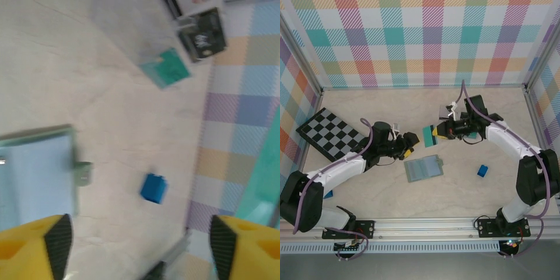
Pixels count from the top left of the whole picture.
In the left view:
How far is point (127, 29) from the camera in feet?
0.960

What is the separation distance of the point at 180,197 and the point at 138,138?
0.303 m

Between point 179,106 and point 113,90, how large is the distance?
9.04 inches

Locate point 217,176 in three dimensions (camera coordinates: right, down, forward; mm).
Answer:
(237, 112, 702)

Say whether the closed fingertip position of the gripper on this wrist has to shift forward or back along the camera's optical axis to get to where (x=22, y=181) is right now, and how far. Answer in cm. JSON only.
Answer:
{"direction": "forward", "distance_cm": 9.7}

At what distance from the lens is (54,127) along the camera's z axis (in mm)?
221

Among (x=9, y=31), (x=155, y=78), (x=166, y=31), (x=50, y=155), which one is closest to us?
(x=9, y=31)

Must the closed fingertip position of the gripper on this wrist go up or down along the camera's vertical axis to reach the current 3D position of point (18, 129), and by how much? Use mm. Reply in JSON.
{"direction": "up", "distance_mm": 44}

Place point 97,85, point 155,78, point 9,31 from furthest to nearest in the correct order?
point 155,78, point 97,85, point 9,31

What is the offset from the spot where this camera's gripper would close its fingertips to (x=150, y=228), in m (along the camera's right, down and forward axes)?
(0.021, 0.143, 0.370)

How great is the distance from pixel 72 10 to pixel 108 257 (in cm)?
32.4

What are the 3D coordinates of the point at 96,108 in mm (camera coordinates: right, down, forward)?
(-51, -36, 268)

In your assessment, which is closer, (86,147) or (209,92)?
(86,147)

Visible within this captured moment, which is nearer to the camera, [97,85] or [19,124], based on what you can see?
[19,124]

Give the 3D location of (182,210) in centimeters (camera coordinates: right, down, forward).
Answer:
(11.6, 19.3, 62.9)

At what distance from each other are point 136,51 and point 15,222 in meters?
0.250

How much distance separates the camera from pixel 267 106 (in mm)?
644

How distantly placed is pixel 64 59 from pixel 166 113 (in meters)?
0.254

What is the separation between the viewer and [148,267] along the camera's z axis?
486mm

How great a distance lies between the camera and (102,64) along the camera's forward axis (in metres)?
0.264

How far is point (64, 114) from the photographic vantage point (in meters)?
0.229

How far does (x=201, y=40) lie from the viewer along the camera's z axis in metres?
0.330

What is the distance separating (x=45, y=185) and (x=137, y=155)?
18.0 cm

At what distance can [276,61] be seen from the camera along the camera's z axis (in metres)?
0.639

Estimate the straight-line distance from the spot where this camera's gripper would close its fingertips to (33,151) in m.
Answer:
0.138

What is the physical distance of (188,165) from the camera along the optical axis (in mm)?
610

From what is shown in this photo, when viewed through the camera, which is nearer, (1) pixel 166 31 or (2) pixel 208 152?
(1) pixel 166 31
